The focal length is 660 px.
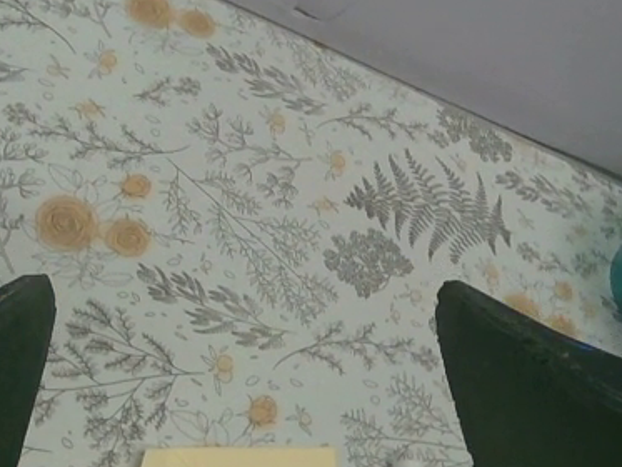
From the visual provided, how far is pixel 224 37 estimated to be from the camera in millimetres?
532

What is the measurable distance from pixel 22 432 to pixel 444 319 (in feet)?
0.30

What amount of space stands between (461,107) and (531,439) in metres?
0.57

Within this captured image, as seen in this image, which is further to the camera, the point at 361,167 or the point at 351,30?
the point at 351,30

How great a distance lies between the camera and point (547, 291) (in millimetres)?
567

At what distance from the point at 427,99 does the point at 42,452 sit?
17.00 inches

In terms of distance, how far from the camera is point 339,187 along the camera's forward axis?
518mm

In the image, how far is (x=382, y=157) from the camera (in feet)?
1.80

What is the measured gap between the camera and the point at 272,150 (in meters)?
0.51

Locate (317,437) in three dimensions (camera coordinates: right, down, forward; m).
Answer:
(0.004, 0.132, 0.428)

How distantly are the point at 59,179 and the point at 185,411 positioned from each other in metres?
0.17

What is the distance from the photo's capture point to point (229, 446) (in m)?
0.40

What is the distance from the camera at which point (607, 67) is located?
576 mm

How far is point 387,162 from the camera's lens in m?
0.55

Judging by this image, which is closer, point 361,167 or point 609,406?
point 609,406

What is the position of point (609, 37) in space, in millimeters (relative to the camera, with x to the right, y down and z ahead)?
(243, -160, 550)

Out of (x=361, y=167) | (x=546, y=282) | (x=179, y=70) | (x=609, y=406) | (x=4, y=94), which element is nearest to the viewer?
(x=609, y=406)

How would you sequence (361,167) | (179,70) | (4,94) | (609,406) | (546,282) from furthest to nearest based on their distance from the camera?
(546,282) > (361,167) > (179,70) > (4,94) > (609,406)

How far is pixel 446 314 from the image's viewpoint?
14.6 cm

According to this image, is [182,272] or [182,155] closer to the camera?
[182,272]

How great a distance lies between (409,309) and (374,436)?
0.10m

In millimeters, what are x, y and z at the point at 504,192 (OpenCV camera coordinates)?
(169, -36, 593)

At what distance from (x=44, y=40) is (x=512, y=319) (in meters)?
0.44
